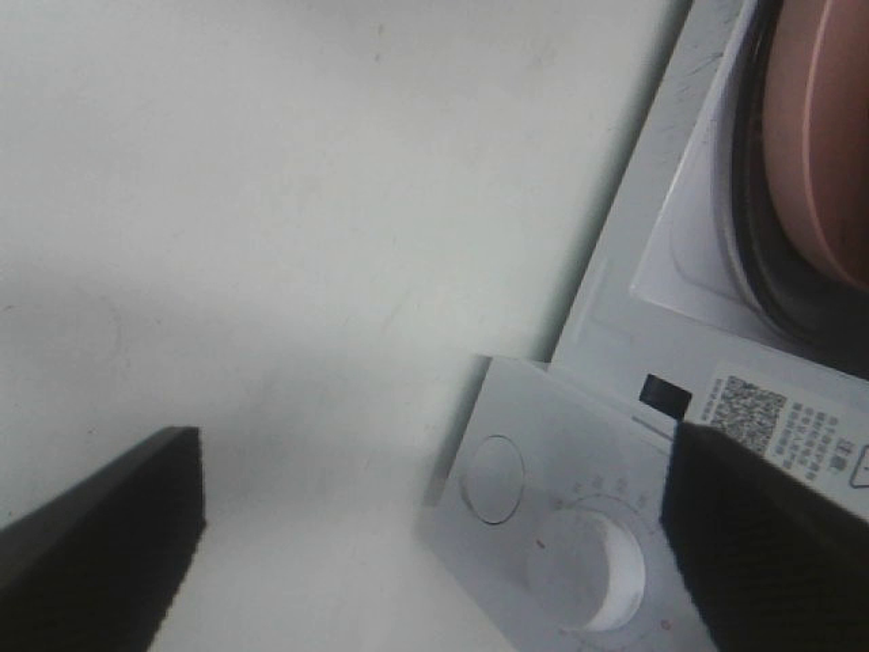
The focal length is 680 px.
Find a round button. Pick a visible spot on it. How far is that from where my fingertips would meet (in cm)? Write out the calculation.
Where the fingertips would meet: at (436, 475), depth ≈ 12.0 cm
Round button: at (493, 481), depth ≈ 28.7 cm
Forward = object depth - fingertip depth = 28.7 - 12.0 = 16.7 cm
Right of the fingertips ≈ 2.4 cm
Down from the fingertips ≈ 4.6 cm
Distance = sqrt(forward^2 + right^2 + down^2) = sqrt(16.7^2 + 2.4^2 + 4.6^2) = 17.5 cm
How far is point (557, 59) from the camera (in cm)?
30.6
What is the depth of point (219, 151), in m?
0.24
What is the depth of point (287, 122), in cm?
25.2
